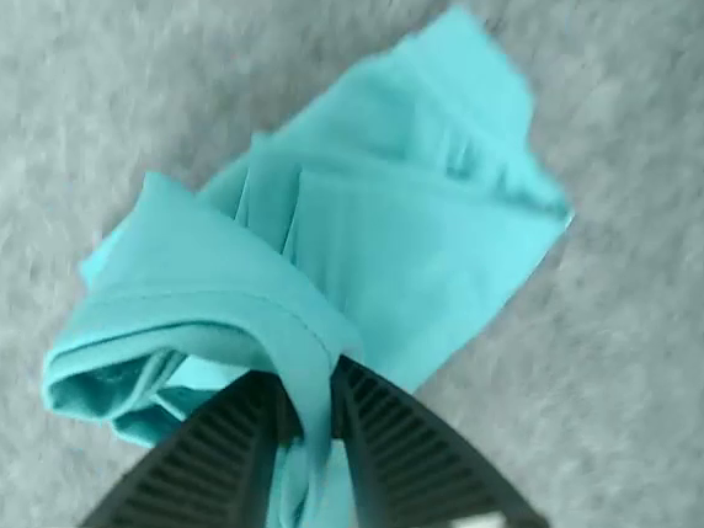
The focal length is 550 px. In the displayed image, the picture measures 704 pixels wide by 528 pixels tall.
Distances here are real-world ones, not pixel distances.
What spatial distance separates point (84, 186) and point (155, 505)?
0.19 meters

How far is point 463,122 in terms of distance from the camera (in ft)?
0.66

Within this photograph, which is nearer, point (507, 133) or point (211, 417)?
point (211, 417)

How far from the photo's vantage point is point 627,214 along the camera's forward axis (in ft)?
0.77

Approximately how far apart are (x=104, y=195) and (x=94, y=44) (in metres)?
0.06

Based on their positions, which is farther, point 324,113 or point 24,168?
point 24,168

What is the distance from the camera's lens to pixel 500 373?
0.778ft

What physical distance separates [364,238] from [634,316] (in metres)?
0.12

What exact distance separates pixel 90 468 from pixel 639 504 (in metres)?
0.24

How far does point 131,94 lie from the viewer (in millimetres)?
239

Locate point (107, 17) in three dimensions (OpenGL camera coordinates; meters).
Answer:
(-0.104, 0.105, -0.238)

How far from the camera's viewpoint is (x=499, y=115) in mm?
200

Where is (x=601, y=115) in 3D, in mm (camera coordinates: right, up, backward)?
(103, 61, -232)

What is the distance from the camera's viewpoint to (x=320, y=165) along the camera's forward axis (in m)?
0.21

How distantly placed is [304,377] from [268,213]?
0.311ft

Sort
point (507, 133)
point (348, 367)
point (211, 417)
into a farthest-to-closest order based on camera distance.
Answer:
point (507, 133)
point (348, 367)
point (211, 417)

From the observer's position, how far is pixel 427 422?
0.10 metres

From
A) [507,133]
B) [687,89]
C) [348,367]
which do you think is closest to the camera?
[348,367]

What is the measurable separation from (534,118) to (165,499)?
0.20 m

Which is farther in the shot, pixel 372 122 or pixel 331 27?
pixel 331 27

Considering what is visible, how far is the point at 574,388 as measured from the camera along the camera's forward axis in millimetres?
236

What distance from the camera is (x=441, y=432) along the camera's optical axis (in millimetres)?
101

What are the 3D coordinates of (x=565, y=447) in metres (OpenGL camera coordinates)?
(0.091, -0.078, -0.237)
